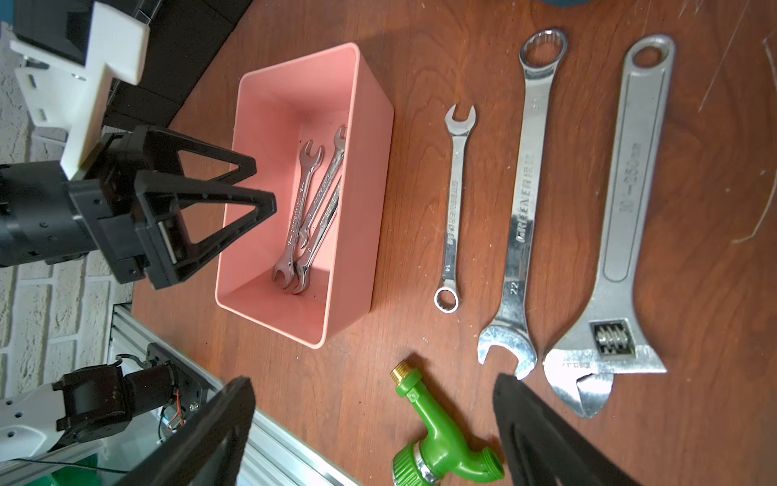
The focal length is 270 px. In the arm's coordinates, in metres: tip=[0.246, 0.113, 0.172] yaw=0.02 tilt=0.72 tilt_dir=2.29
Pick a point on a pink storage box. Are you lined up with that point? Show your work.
Pink storage box: pixel (298, 98)
Where the gripper would land, going straight down: (472, 314)
Offset right in the picture ~ -0.183 m
Offset up in the picture ~ 0.215 m
Picture right, in the arm's axes = (cos(yaw), sin(yaw)) = (cos(0.02), sin(0.02)) = (1.000, 0.020)
Picture up, in the arm's axes = (-sin(yaw), cos(yaw)) = (-0.020, 1.000)
Move = offset right * picture right + offset up * picture up = -0.183 * (1.000, 0.020) + 0.215 * (-0.020, 1.000) = (-0.187, 0.211) m
New position = tip + move = (0.246, 0.113) + (-0.187, 0.211) = (0.059, 0.324) m
Distance to move = sqrt((-0.187)**2 + 0.211**2) = 0.282 m
Lined up (within 0.02 m)? 0.282 >= 0.02, so no
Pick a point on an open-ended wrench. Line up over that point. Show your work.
Open-ended wrench: pixel (308, 160)
Where the gripper would land, going straight down: (472, 314)
Offset right in the picture ~ -0.193 m
Offset up in the picture ~ 0.158 m
Picture right, in the arm's axes = (cos(yaw), sin(yaw)) = (cos(0.02), sin(0.02)) = (1.000, 0.020)
Picture up, in the arm's axes = (-sin(yaw), cos(yaw)) = (-0.020, 1.000)
Move = offset right * picture right + offset up * picture up = -0.193 * (1.000, 0.020) + 0.158 * (-0.020, 1.000) = (-0.196, 0.154) m
New position = tip + move = (0.246, 0.113) + (-0.196, 0.154) = (0.050, 0.267) m
Distance to move = sqrt((-0.196)**2 + 0.154**2) = 0.249 m
Lined up to begin with (within 0.02 m)? 0.249 >= 0.02, so no
